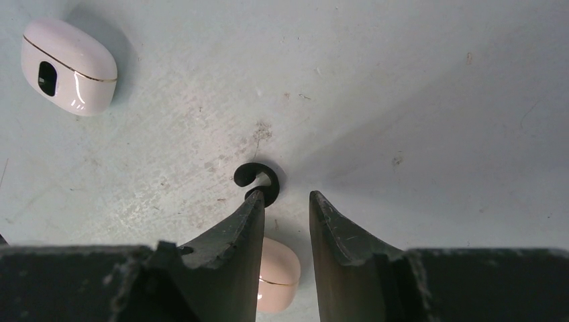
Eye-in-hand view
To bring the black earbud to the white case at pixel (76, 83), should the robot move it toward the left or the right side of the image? left
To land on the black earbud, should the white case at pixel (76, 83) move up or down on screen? down
